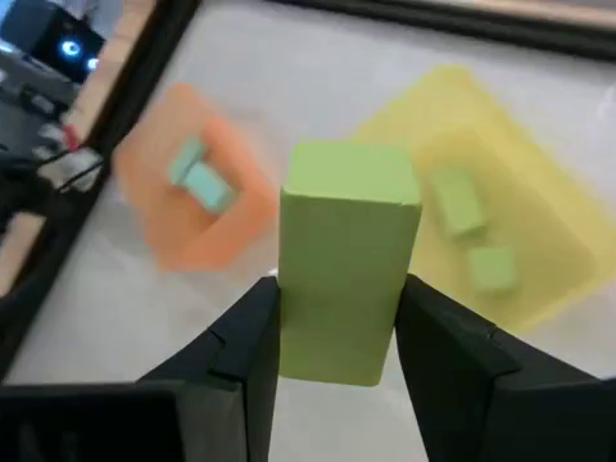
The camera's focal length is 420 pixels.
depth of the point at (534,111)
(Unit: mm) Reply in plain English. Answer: From where the picture was taken, the point at (534,111) is about 333mm away.
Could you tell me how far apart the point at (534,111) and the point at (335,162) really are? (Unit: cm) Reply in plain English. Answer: Going straight from the point at (534,111) to the point at (335,162) covers 30.2cm.
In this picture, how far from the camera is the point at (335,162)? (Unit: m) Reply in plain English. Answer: From the lens, the point at (335,162) is about 0.100m away.
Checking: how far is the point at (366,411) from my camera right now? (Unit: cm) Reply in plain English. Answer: The point at (366,411) sits 34.5cm from the camera.
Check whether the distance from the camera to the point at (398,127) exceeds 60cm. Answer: No.
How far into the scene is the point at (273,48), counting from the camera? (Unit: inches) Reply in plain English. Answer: The point at (273,48) sits 19.4in from the camera.
